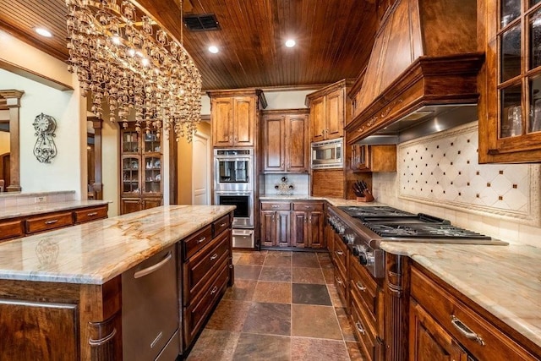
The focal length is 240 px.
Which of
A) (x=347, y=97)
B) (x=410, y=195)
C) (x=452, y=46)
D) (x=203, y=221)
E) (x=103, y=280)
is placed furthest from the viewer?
(x=347, y=97)

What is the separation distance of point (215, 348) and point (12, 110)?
4539 millimetres

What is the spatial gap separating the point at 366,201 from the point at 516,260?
2.35 meters

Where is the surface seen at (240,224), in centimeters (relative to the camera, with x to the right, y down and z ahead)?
(-52, 76, 407)

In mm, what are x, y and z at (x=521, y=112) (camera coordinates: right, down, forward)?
(978, -267, 920)

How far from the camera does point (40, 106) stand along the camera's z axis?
11.7 ft

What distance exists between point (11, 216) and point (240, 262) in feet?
8.47

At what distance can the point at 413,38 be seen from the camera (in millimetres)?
1374

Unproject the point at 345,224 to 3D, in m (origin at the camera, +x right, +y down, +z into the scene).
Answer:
(0.68, 0.40, 2.13)

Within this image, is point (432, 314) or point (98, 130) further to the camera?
point (98, 130)

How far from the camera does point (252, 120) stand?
405cm

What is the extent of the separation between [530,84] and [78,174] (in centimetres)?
475

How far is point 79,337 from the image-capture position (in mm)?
923

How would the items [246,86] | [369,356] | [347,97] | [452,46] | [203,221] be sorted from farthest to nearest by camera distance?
[246,86] → [347,97] → [203,221] → [369,356] → [452,46]

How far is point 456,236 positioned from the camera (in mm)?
1360

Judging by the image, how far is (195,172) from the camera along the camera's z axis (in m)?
6.03

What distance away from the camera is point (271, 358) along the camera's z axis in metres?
1.68

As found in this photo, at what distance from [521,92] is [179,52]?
8.13 feet

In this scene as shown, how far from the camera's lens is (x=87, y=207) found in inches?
124

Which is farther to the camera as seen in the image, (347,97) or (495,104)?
(347,97)

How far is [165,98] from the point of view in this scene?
2512 millimetres

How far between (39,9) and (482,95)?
3.97 m

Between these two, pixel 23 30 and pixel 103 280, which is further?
pixel 23 30
